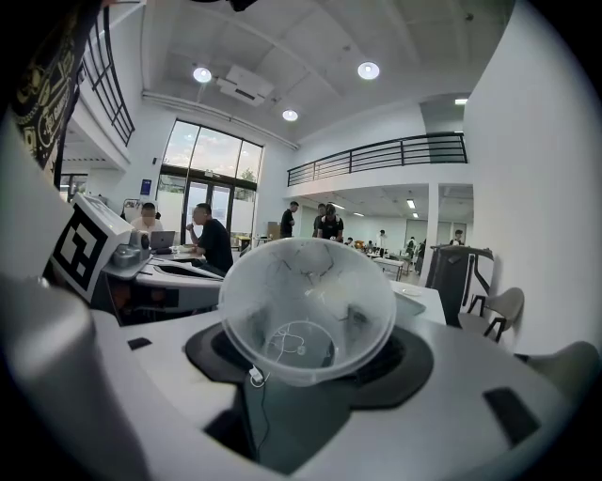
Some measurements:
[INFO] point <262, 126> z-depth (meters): 4.68
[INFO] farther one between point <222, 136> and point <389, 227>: point <389, 227>
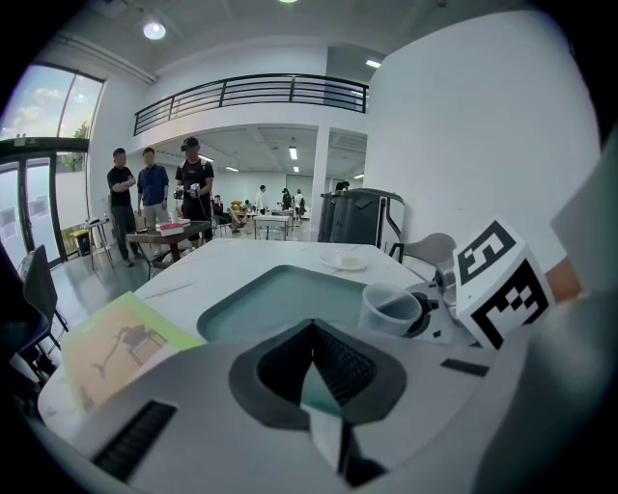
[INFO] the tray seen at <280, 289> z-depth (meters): 0.28
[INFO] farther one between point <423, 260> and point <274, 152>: point <274, 152>
